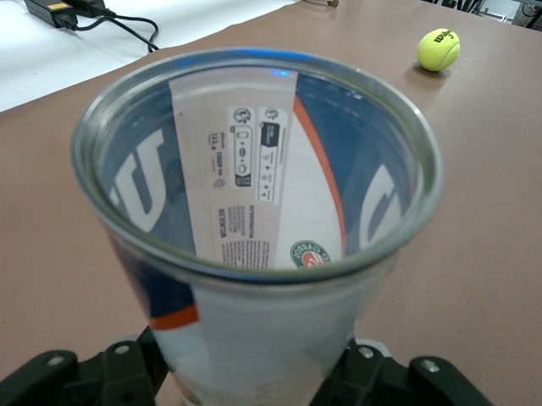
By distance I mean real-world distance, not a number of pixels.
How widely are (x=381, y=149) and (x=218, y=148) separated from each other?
0.06 metres

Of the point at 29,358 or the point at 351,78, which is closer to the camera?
the point at 351,78

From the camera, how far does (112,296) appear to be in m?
0.26

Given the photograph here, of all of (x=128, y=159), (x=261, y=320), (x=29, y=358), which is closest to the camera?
(x=261, y=320)

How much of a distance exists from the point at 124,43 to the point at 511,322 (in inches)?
27.13

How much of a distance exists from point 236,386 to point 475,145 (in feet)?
1.53

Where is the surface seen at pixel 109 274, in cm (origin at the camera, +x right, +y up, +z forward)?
(-13.5, -5.6, 26.8)

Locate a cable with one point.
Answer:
[92,25]

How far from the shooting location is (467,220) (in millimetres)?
343

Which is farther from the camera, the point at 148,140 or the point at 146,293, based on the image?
the point at 148,140

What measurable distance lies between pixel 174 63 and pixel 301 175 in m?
0.06

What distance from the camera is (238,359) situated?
86 millimetres

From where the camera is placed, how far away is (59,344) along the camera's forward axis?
8.99 inches

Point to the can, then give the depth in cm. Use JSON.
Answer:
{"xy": [254, 212], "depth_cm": 14.8}

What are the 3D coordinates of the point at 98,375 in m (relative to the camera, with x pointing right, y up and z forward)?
(-0.057, -0.055, 0.105)

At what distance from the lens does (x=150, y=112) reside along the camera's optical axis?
105mm

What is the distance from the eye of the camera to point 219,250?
15.5 centimetres

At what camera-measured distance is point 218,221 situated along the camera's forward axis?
0.476 ft

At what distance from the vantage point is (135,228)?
0.07 metres
